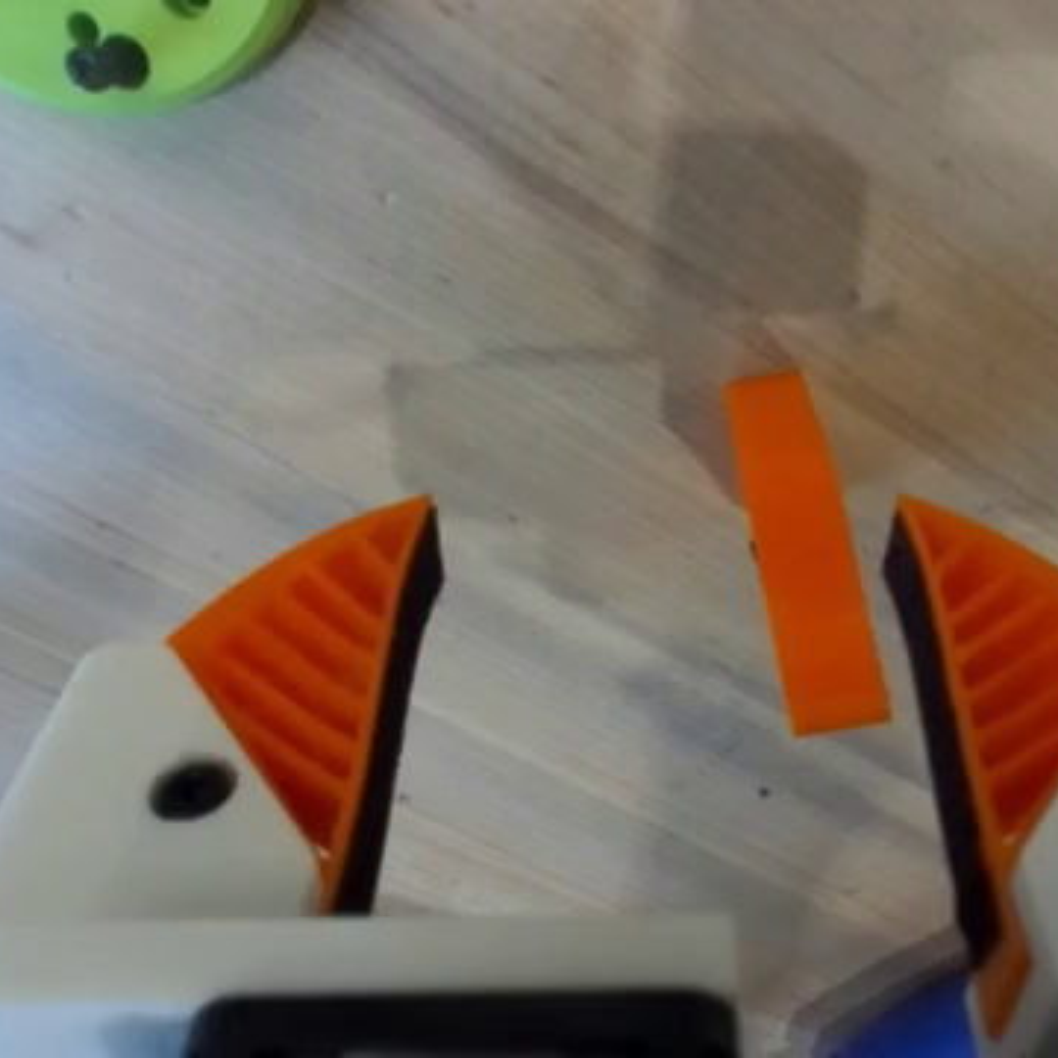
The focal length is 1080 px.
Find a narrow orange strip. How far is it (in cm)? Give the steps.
Position in the image: (803, 559)
Edges: (756, 561), (850, 541)
Size in pixels = sqrt((850 - 756)^2 + (561 - 541)^2) = 96 px
Actual size: about 2.0 cm
Distance = focal length * actual size / size in pixels = 1080 * 2.0 / 96 = 22.5 cm
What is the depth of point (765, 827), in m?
0.345
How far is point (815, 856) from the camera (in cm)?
35.1
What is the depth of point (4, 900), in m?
0.106
